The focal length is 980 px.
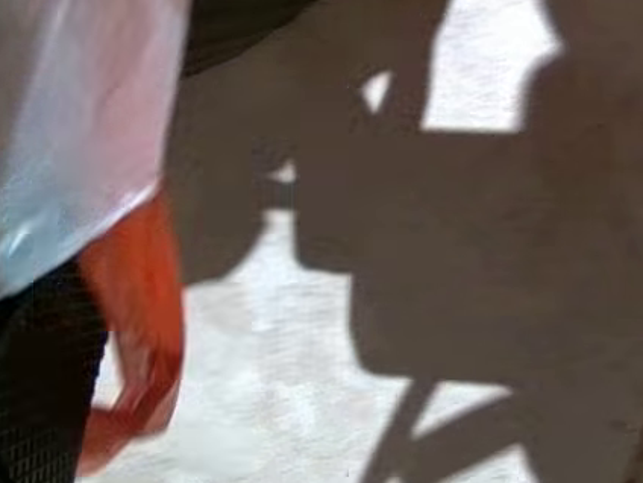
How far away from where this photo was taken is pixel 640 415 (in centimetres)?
21.5

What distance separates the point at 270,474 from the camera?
9.67 inches

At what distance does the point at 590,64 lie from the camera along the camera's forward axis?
197mm

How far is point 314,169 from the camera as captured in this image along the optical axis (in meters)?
0.227

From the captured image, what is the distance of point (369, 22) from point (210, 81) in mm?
43

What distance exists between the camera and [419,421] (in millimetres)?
232

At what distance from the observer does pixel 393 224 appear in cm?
22.4

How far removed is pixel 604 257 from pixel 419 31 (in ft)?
0.210

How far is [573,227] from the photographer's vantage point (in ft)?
0.691

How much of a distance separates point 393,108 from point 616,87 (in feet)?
0.163

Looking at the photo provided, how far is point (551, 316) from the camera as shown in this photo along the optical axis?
8.56 inches

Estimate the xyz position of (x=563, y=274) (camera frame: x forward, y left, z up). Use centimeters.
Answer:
(21.5, -5.4, -0.7)

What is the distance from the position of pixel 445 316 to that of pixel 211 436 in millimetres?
67

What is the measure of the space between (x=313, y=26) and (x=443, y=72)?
0.031 m

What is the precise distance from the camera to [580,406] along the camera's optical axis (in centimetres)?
21.9

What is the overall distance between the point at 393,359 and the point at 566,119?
69 mm

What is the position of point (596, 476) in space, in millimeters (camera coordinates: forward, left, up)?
(221, -63, -53)

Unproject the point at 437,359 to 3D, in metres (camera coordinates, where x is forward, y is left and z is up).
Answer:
(0.227, -0.027, -0.027)
